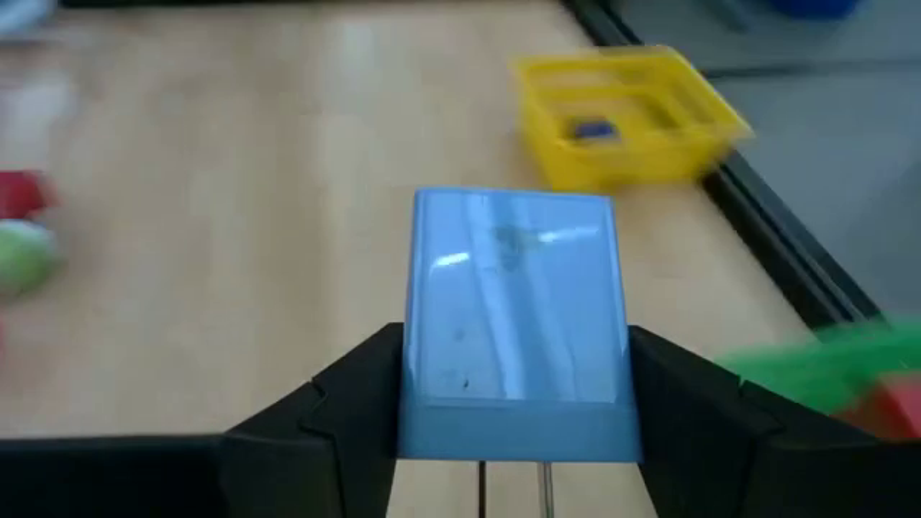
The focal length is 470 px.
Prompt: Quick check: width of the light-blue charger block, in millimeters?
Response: 42

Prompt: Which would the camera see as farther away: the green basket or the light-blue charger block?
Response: green basket

